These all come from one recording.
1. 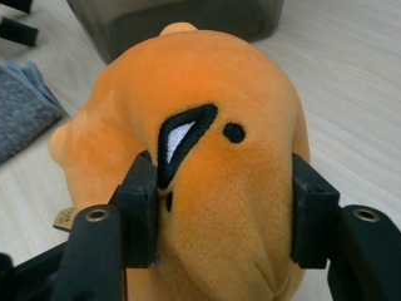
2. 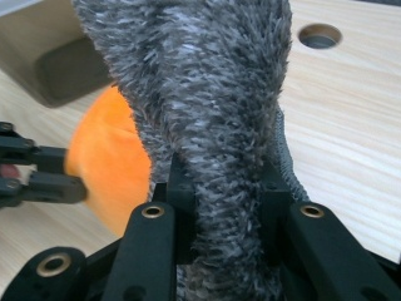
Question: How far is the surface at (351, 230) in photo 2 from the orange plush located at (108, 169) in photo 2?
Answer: Close to 7.2 inches.

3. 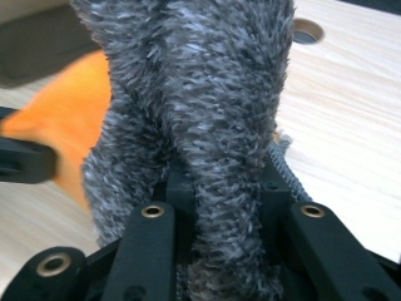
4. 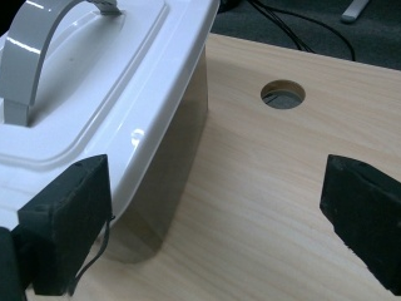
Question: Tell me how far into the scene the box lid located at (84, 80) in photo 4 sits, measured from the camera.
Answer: Close to 6.5 inches.

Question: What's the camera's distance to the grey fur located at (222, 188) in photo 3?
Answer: About 3.0 inches.

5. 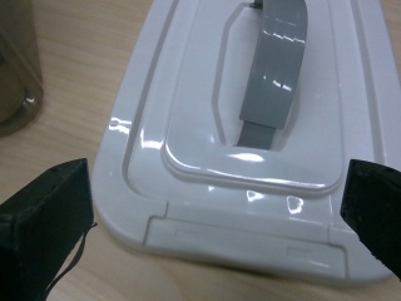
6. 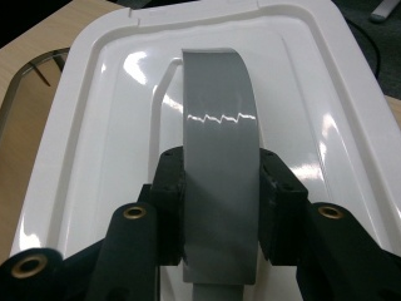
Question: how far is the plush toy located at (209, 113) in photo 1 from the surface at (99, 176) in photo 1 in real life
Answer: roughly 1.9 inches

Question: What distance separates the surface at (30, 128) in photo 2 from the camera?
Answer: The depth is 12.2 inches.

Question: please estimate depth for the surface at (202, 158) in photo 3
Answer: 3.0 inches.

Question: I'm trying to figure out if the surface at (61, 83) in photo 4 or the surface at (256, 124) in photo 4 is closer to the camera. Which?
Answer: The surface at (61, 83) in photo 4 is closer to the camera.

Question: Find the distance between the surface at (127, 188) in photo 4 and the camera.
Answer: Close to 4.4 inches.

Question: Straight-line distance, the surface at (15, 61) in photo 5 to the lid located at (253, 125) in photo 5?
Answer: Close to 7.2 inches.

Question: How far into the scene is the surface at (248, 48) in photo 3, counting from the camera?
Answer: Around 2.8 inches.

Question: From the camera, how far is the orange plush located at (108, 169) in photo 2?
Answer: It's 6.6 inches away.

